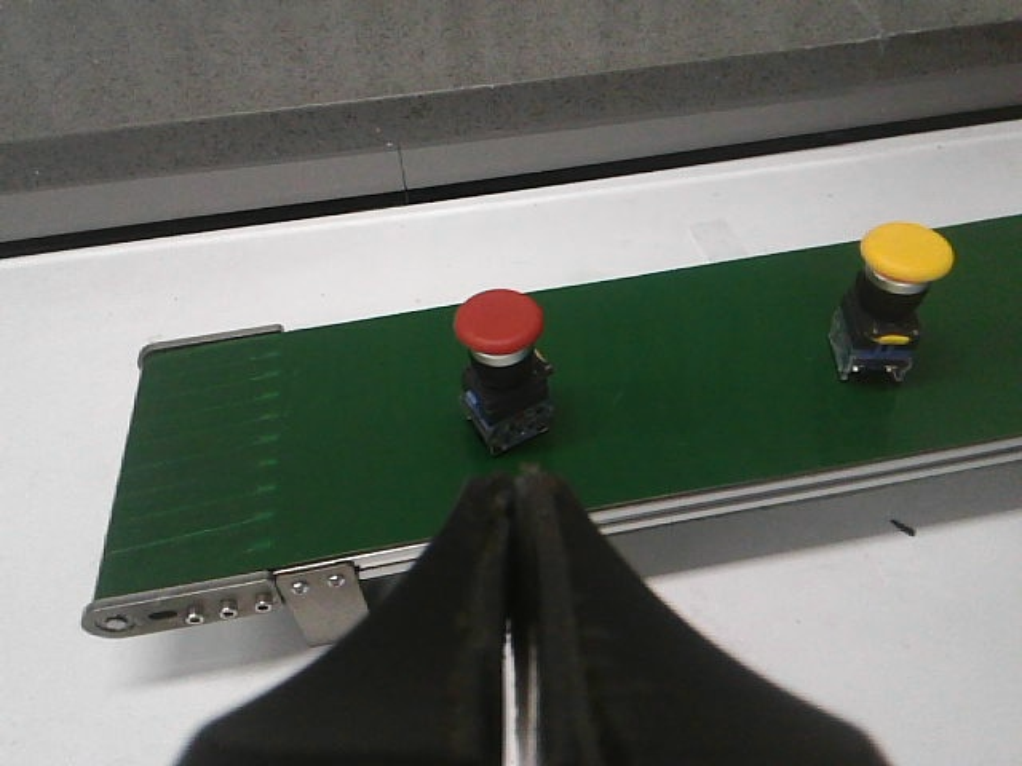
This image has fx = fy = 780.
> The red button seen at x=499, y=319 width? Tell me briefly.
Approximately 3.7 cm.
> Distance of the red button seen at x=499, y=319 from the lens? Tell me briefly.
About 33.2 cm from the camera.
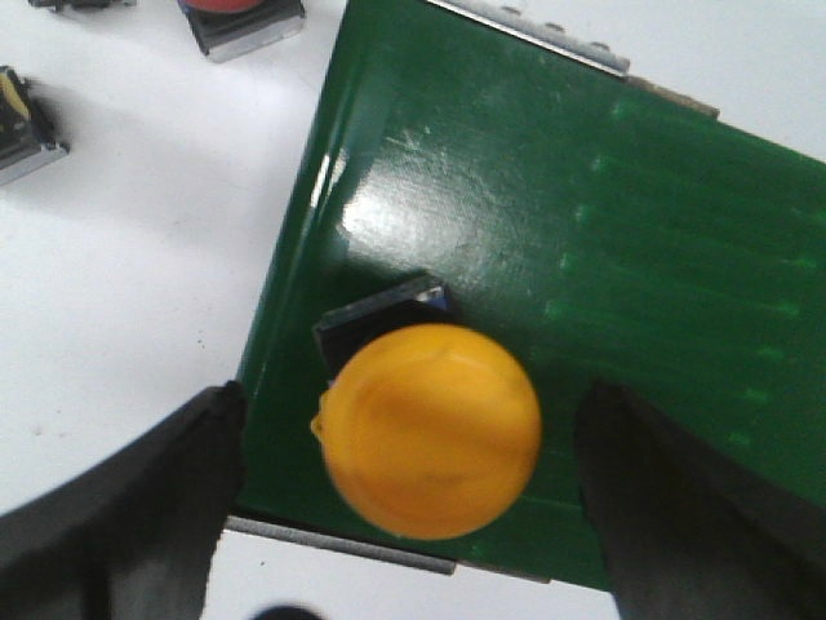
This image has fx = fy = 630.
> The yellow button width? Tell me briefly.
Approximately 4.7 cm.
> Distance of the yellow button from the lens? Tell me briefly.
About 13.2 cm from the camera.
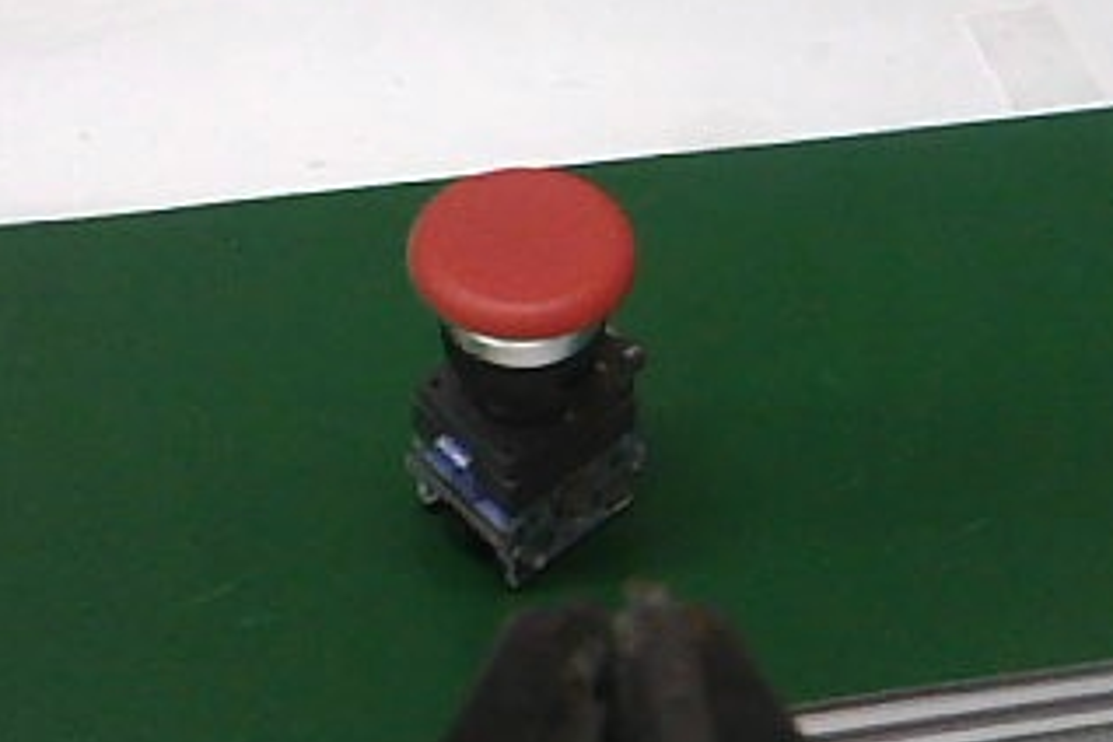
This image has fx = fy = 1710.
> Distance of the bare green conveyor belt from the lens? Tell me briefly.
About 33.3 cm from the camera.
